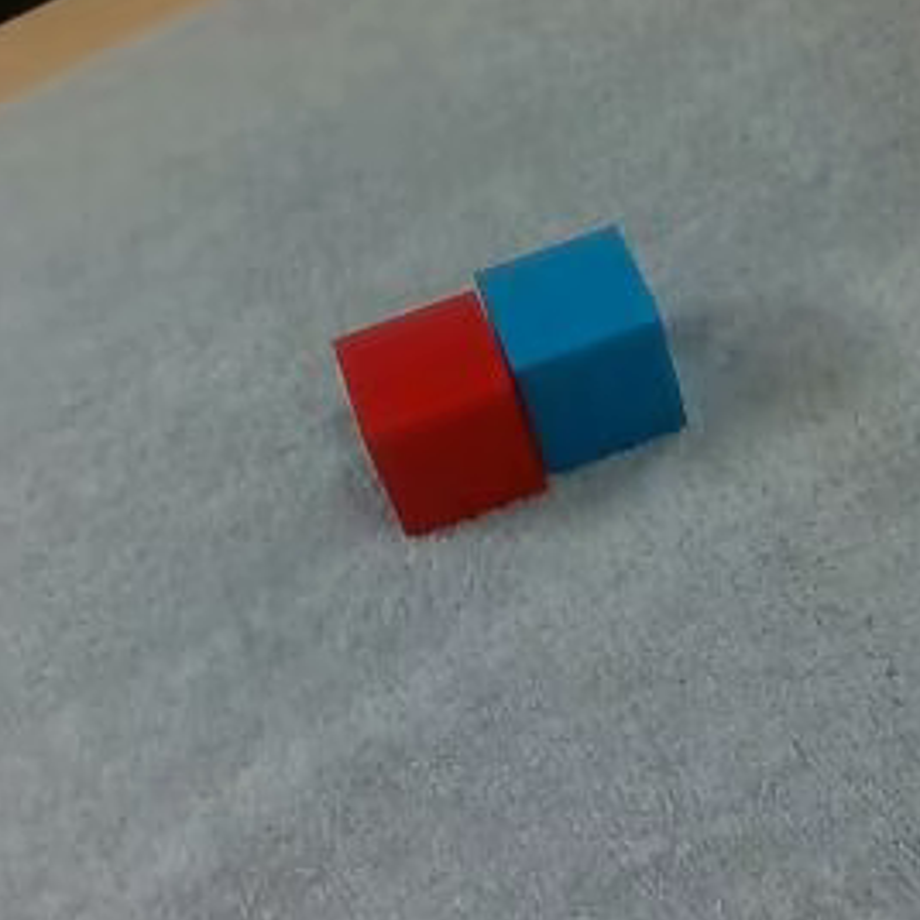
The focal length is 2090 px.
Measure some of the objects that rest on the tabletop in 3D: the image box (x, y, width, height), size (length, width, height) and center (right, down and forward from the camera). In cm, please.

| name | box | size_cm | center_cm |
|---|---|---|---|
| red cube | [333, 292, 213, 244] | [3.9, 3.9, 4.1] | [-0.3, -0.8, 53.6] |
| blue cube | [477, 227, 210, 243] | [3.9, 3.9, 4.2] | [3.3, -2.5, 53.8] |

